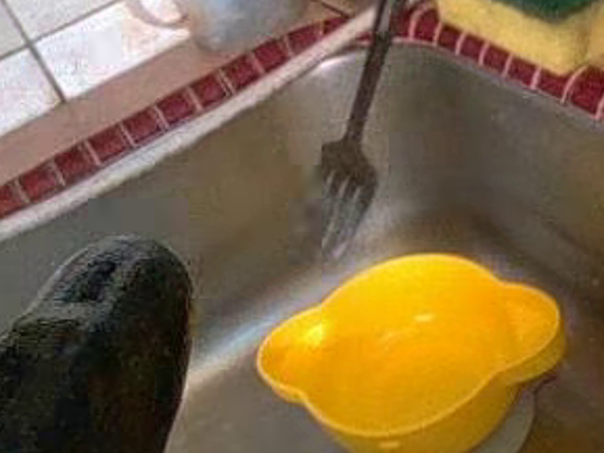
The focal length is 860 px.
[request] i need the depth for the spot at pixel x=364, y=280
[reply] About 16.5 inches
[request] Please tell me the depth of the bowl @ x=412, y=353 as seen from the camera.
[reply] About 16.2 inches
[request] Between the spot at pixel x=195, y=174 and the spot at pixel x=107, y=387, which is at greater depth?
[reply] The spot at pixel x=195, y=174
[request] How far is the bowl @ x=412, y=353 away from the spot at pixel x=485, y=282?
[reply] About 2.2 inches
[request] Camera distance of the spot at pixel x=268, y=153?
[reply] About 17.4 inches
